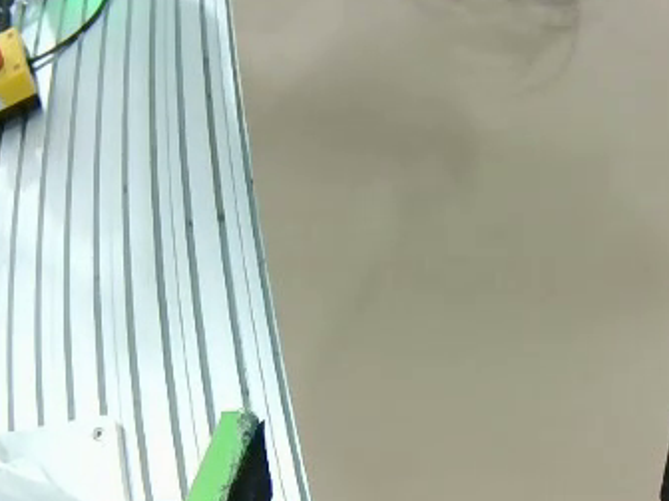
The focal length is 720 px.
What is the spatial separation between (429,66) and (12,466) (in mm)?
452

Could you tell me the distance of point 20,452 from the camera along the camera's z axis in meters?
0.540

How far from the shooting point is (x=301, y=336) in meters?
0.424

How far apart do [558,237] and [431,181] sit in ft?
0.298

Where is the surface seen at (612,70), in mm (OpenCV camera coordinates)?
(208, -138, 506)

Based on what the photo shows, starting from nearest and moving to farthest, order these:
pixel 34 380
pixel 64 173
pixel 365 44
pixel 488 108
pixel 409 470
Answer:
pixel 409 470, pixel 488 108, pixel 365 44, pixel 34 380, pixel 64 173

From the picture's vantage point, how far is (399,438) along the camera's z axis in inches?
15.27

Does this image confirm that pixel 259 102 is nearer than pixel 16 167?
Yes

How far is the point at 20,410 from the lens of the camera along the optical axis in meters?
0.573

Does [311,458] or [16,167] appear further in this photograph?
[16,167]

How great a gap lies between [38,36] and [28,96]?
0.425ft

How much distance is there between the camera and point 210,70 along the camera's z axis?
0.740 meters

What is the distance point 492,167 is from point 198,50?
1.367 ft

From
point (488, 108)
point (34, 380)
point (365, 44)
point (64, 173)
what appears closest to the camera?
point (488, 108)

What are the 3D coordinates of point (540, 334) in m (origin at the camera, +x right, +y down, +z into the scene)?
(0.120, 0.050, 0.409)

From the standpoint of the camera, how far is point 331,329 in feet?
1.393

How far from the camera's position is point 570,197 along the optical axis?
453 mm

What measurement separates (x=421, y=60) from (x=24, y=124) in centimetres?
45.6

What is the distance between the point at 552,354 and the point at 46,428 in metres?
0.401

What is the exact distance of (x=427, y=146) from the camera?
0.484m

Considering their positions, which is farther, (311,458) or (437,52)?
(437,52)

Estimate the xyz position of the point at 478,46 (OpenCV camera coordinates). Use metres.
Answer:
(0.107, -0.156, 0.527)

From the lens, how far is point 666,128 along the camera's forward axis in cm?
47.4
